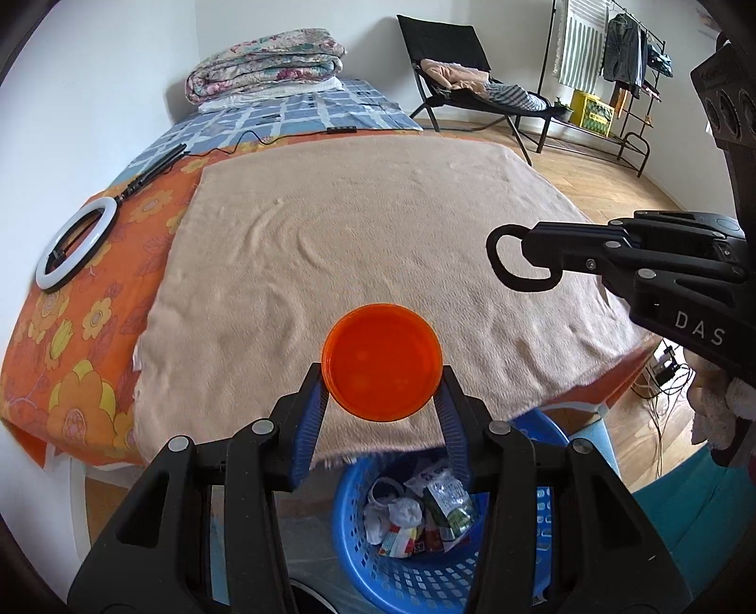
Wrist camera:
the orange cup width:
1.8 inches.
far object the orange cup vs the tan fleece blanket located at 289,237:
The tan fleece blanket.
